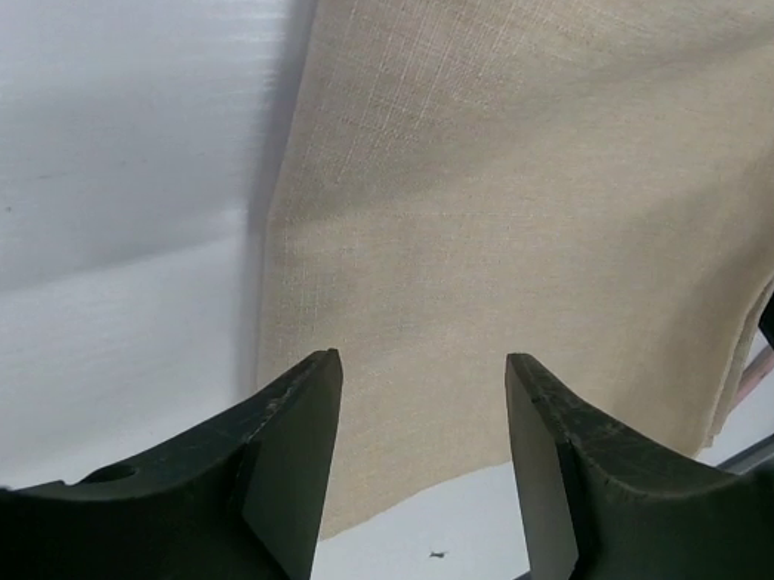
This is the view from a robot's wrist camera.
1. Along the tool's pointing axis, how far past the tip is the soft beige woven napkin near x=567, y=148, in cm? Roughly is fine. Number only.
11
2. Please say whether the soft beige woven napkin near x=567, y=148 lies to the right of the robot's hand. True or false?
true
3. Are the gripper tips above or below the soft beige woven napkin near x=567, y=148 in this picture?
below
